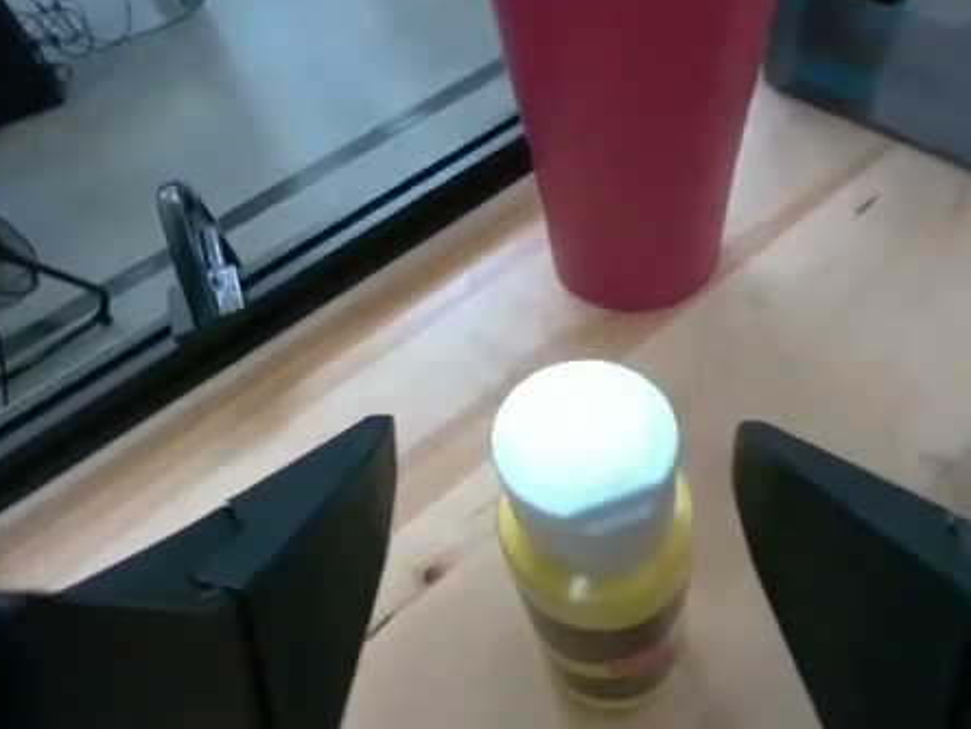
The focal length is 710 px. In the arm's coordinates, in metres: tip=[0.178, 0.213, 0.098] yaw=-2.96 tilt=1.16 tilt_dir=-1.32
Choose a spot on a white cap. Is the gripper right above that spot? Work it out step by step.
White cap: pixel (591, 533)
Spot straight below the gripper: (568, 464)
Gap right in the image ≈ 0.003 m
Gap up in the image ≈ -0.016 m
Image right, in the arm's axes = (cos(yaw), sin(yaw)) = (cos(-2.96), sin(-2.96)) = (-0.984, -0.181)
Image up, in the arm's axes = (-sin(yaw), cos(yaw)) = (0.181, -0.984)
Move = gap right × image right + gap up × image up = 0.003 × (-0.984, -0.181) + (-0.016) × (0.181, -0.984) = (-0.006, 0.015) m
Target = tip + move = (0.178, 0.213) + (-0.006, 0.015) = (0.172, 0.228) m
Length of the move = √((-0.006)² + 0.015²) = 0.016 m
Lined up (within 0.02 m)? 0.016 < 0.02, so yes
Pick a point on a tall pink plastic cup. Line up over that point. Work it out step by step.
Tall pink plastic cup: pixel (641, 103)
Spot straight below the gripper: (568, 464)
Gap right in the image ≈ 0.026 m
Gap up in the image ≈ 0.102 m
Image right, in the arm's axes = (cos(yaw), sin(yaw)) = (cos(-2.96), sin(-2.96)) = (-0.984, -0.181)
Image up, in the arm's axes = (-sin(yaw), cos(yaw)) = (0.181, -0.984)
Move = gap right × image right + gap up × image up = 0.026 × (-0.984, -0.181) + 0.102 × (0.181, -0.984) = (-0.007, -0.105) m
Target = tip + move = (0.178, 0.213) + (-0.007, -0.105) = (0.171, 0.108) m
Length of the move = √((-0.007)² + (-0.105)²) = 0.105 m
Lined up before moving (within 0.02 m)? 0.105 ≥ 0.02, so no
